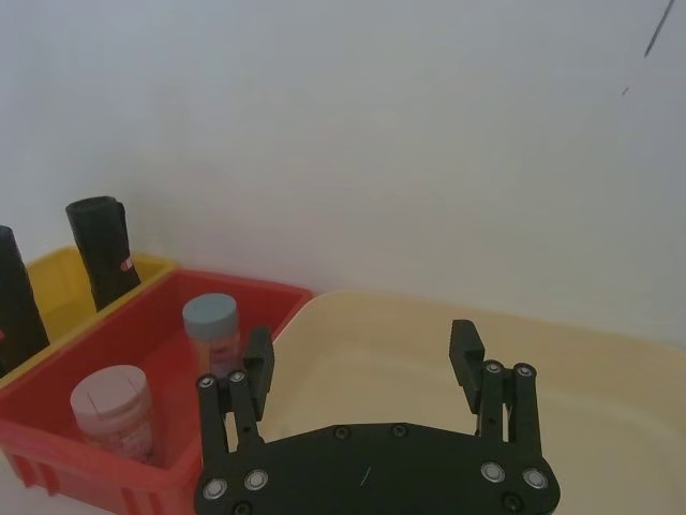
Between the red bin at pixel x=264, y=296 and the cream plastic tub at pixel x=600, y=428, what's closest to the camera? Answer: the cream plastic tub
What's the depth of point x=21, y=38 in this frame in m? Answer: about 0.460 m
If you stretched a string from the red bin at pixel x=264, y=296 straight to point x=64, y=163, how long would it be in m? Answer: about 0.311 m
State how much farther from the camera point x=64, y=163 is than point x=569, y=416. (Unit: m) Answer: about 0.144 m
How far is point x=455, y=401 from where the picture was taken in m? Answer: about 0.396 m
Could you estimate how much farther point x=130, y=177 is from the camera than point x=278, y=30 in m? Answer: about 0.127 m
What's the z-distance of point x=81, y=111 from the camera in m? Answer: about 0.476 m
